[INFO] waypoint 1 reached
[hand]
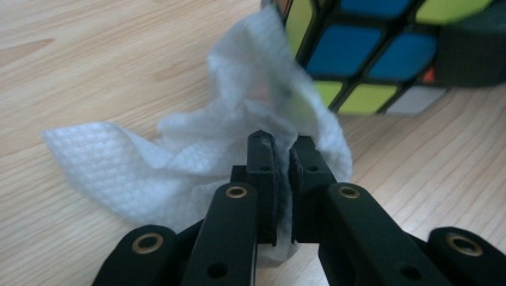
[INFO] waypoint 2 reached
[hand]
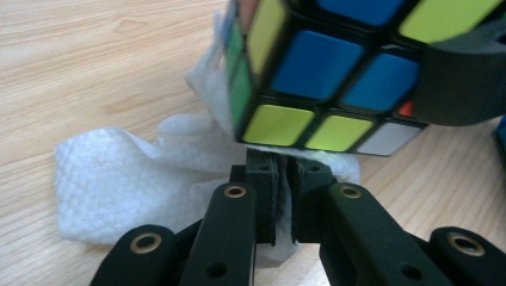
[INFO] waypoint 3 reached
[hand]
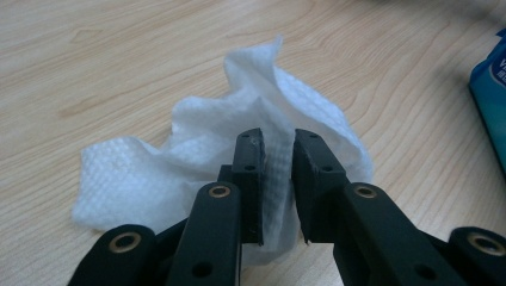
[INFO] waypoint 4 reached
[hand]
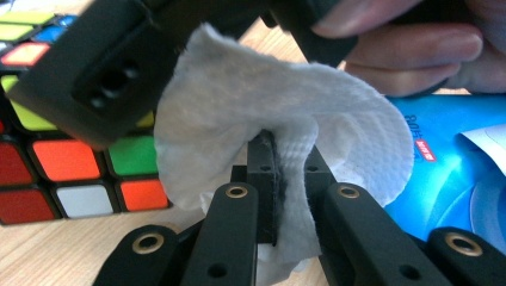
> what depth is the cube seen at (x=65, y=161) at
Approximately 76 mm.
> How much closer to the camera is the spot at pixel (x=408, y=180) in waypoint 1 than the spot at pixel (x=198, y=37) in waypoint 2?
41 mm.
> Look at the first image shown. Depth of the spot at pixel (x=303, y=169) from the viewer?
Approximately 77 mm.
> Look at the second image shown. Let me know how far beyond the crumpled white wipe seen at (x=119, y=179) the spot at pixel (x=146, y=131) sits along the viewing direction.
Approximately 29 mm.
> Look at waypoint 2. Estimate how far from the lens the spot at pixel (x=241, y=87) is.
Approximately 68 mm.
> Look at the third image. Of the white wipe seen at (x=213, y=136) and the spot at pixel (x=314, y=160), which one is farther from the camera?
The white wipe seen at (x=213, y=136).
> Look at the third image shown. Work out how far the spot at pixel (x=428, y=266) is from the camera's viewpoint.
Approximately 47 mm.
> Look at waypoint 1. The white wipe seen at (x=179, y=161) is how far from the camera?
Approximately 103 mm.
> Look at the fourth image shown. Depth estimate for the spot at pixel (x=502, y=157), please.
Approximately 102 mm.
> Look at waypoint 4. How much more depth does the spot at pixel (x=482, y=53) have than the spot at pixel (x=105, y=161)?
Approximately 20 mm.
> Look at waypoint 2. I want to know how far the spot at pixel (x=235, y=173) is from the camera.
Approximately 87 mm.
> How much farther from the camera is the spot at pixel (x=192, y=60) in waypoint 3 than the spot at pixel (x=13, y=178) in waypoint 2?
71 mm.
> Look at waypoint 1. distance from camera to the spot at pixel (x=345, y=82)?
Approximately 76 mm.
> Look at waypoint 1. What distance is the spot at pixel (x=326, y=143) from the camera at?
Approximately 95 mm.
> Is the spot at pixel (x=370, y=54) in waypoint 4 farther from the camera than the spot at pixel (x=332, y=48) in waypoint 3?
Nope.
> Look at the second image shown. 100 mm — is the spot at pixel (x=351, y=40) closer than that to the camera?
Yep.
